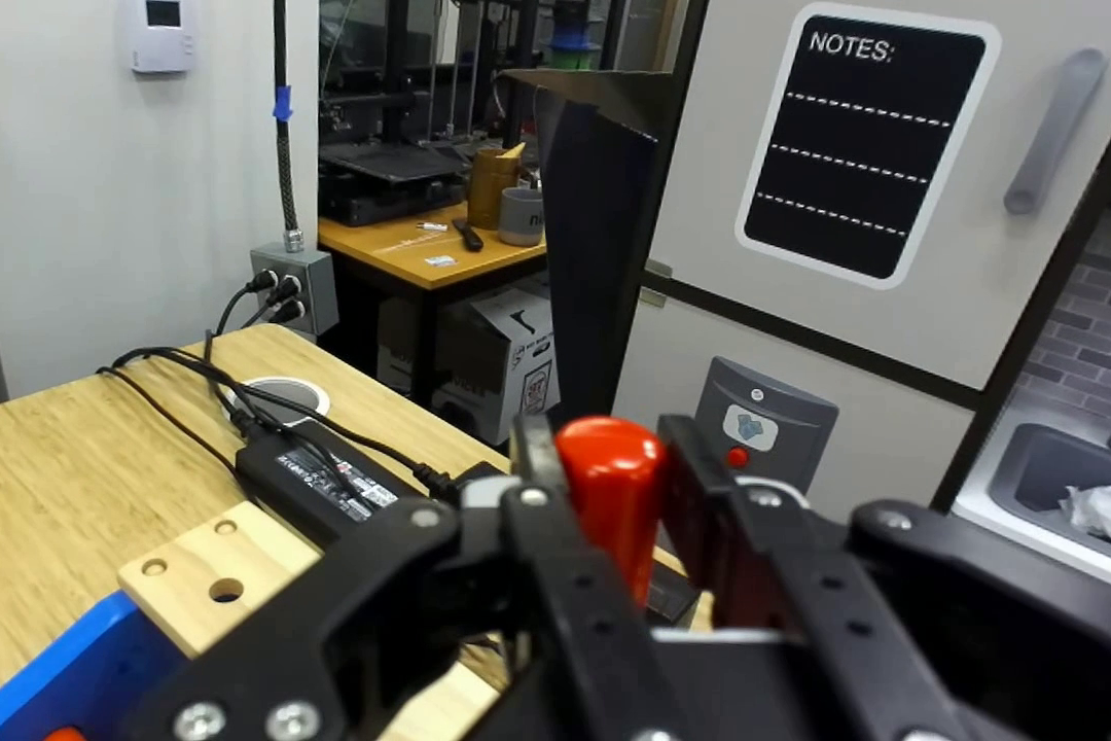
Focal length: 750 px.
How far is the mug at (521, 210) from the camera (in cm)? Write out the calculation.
Real size ≈ 10.2 cm
Edges: (521, 187), (521, 245)
Size in pixels = 245 − 187 = 58 px
Depth = focal length × real size / size in pixels = 750 × 10.2 / 58 = 131.9 cm
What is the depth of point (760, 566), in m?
0.11
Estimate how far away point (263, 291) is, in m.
1.12
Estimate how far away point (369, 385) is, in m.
0.71
